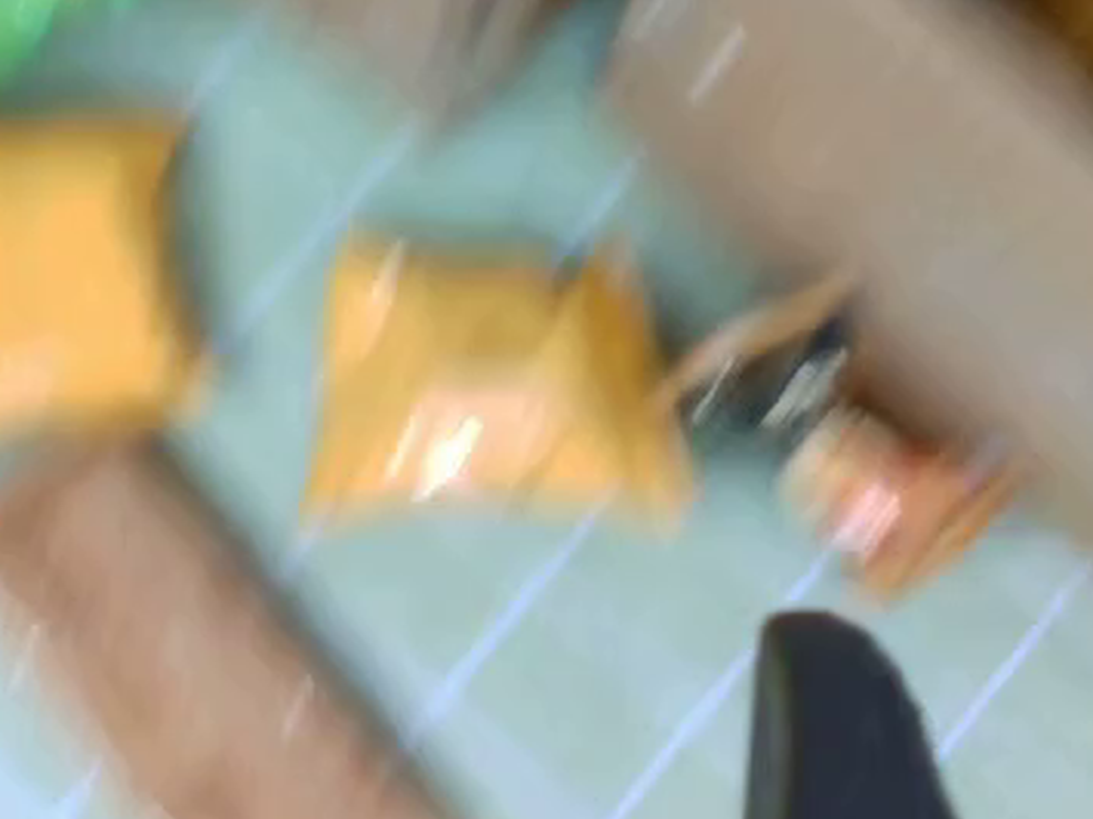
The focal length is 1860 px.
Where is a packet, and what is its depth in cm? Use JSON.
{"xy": [481, 377], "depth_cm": 43.4}
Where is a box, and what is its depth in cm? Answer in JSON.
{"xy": [851, 96], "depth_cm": 31.9}
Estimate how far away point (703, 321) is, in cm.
46.7
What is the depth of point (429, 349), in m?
0.44
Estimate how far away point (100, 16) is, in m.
0.48
